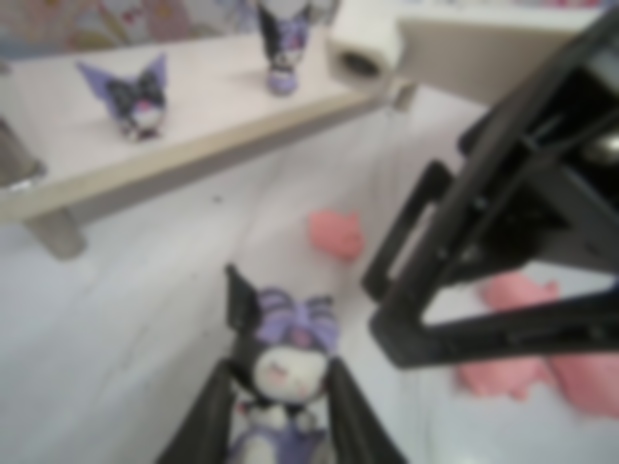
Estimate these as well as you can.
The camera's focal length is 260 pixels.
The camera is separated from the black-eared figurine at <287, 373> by 3.2 inches.
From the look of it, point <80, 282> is 6.6 inches from the camera.
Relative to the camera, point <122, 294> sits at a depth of 6.6 inches.
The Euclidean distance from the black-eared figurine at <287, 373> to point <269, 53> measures 9.3 inches.
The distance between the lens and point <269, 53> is 8.8 inches.
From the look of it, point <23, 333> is 5.6 inches from the camera.
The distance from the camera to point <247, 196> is 9.8 inches.
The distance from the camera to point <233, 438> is 5.4 inches.
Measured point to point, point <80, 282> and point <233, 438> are 5.6 inches apart.
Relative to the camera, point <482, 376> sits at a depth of 6.5 inches.
